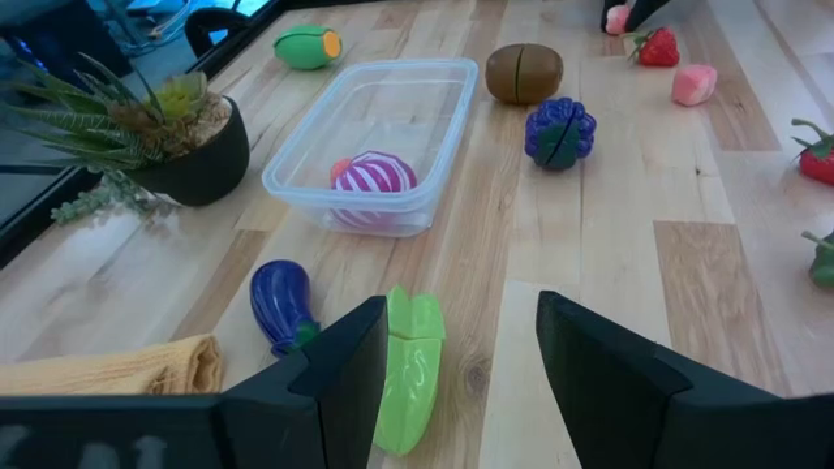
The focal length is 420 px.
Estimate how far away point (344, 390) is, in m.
0.07
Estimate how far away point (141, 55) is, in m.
3.21
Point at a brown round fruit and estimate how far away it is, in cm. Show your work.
Position in the image: (523, 76)
Endpoints: (523, 44), (523, 103)
Apparent size = 103 - 44 = 59 px
Real size ≈ 4.8 cm
Distance from the camera = focal length * real size / apparent size = 420 * 4.8 / 59 = 34.2 cm
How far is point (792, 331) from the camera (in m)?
0.21
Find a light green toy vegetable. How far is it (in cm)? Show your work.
Position in the image: (308, 44)
Endpoints: (307, 25), (307, 69)
Apparent size = 69 - 25 = 44 px
Real size ≈ 4.8 cm
Distance from the camera = focal length * real size / apparent size = 420 * 4.8 / 44 = 45.8 cm
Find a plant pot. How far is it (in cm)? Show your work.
Position in the image: (201, 175)
Endpoints: (160, 193), (246, 132)
Apparent size = sqrt((246 - 160)^2 + (193 - 132)^2) = 105 px
Real size ≈ 8.3 cm
Distance from the camera = focal length * real size / apparent size = 420 * 8.3 / 105 = 33.2 cm
